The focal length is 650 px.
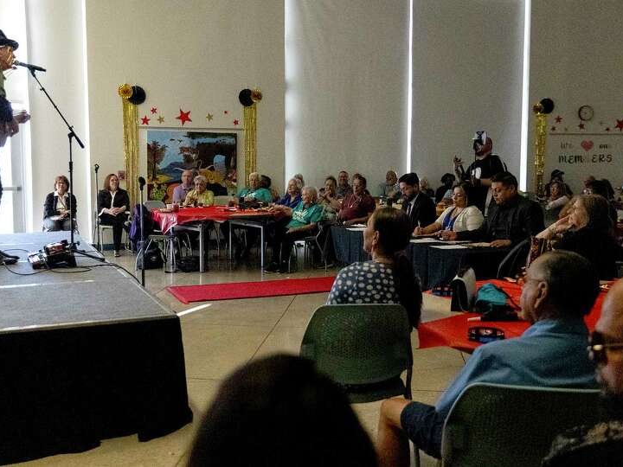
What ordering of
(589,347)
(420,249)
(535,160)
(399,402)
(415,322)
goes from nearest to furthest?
(589,347)
(399,402)
(415,322)
(420,249)
(535,160)

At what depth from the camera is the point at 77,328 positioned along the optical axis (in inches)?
115

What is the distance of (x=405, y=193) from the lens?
25.8 feet

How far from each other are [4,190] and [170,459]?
8867mm

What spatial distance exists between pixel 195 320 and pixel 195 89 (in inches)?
251

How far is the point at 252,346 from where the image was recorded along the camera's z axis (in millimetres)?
4912

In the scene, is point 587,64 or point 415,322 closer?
point 415,322

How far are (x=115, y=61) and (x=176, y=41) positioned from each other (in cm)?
110

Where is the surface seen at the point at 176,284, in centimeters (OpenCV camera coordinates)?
(-158, 60, 750)

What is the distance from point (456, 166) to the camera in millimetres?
11309

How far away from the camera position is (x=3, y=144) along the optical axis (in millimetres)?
4382

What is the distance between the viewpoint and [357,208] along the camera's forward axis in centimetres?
906

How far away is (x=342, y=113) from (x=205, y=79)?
2.64m

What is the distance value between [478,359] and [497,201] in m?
4.37

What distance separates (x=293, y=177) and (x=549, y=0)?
675 centimetres

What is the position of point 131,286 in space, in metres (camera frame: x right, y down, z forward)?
(-1.07, 0.31, 3.81)

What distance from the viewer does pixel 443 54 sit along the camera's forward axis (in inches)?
502

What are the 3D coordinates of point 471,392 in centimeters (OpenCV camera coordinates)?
(42, 42, 172)

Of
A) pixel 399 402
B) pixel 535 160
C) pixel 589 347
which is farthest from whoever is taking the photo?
pixel 535 160

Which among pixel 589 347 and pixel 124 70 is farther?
pixel 124 70

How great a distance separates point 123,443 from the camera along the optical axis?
3.11 m

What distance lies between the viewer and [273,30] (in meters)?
11.6

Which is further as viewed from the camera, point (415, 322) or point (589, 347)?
point (415, 322)
